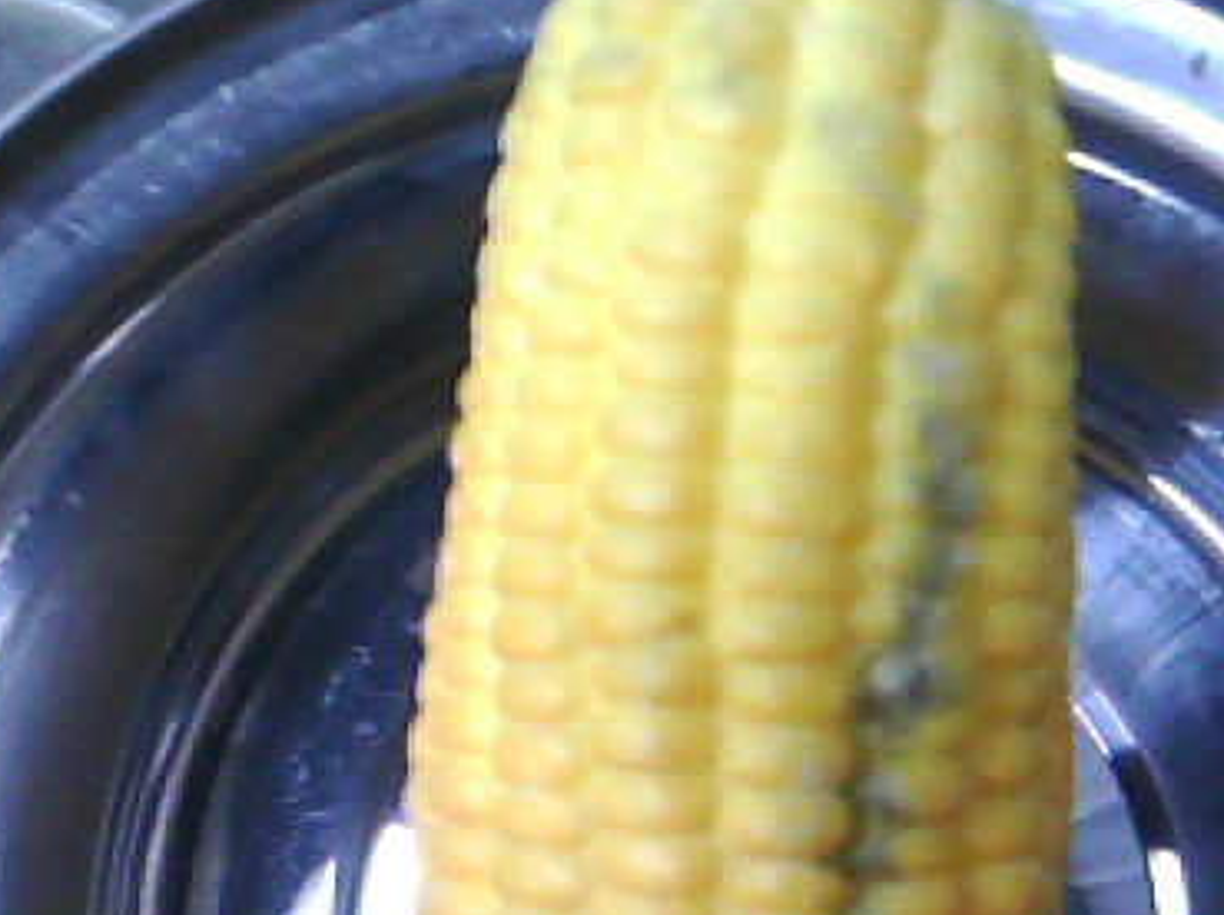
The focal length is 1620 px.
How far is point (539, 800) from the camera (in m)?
0.10
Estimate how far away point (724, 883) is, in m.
0.10
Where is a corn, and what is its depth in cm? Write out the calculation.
Position in the image: (738, 754)
Endpoints: (423, 706), (1067, 727)
Size in the image = √((1067 - 423)² + (727 - 706)²) = 644 px
Real size ≈ 4.1 cm
Distance = focal length · real size / size in the image = 1620 · 4.1 / 644 = 10.3 cm
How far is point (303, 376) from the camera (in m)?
0.21
